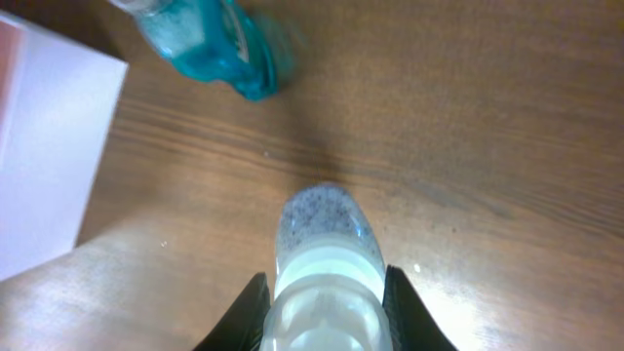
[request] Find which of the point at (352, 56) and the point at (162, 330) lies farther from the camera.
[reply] The point at (162, 330)
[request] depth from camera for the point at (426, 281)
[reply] 275 mm
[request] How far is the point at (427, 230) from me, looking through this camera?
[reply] 270 mm
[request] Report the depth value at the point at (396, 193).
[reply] 269 mm
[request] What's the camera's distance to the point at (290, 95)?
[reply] 268 mm
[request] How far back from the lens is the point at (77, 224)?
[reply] 299 mm
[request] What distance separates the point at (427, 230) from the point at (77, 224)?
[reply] 324 mm
